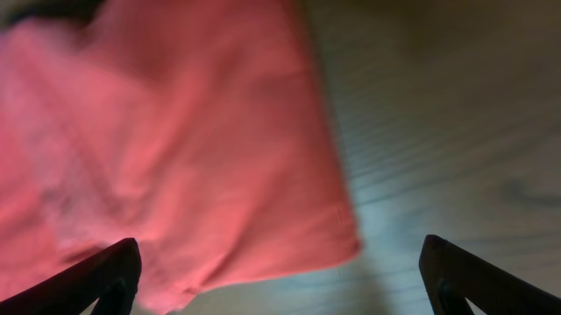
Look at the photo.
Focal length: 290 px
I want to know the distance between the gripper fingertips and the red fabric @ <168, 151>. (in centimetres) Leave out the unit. 12.3
